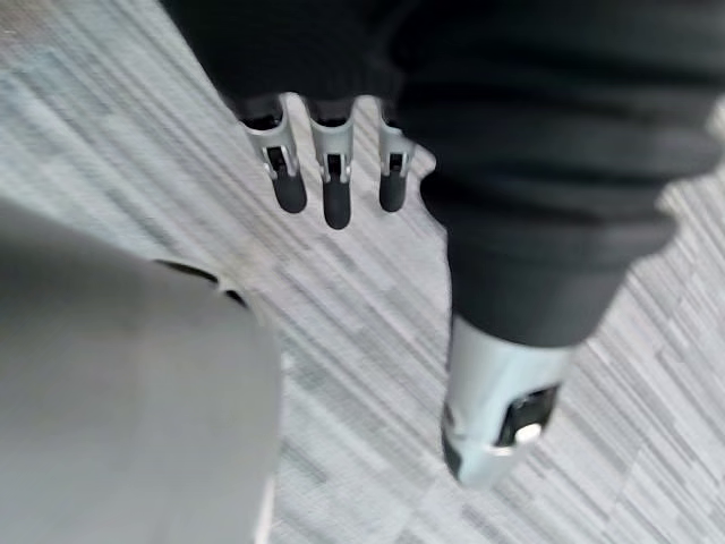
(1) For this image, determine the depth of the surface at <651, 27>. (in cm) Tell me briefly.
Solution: Depth: 5.7 cm.
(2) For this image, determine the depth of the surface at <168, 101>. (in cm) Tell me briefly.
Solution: Depth: 53.1 cm.
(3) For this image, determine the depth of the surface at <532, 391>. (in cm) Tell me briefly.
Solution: Depth: 6.6 cm.
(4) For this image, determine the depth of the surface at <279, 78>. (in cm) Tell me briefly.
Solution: Depth: 9.5 cm.
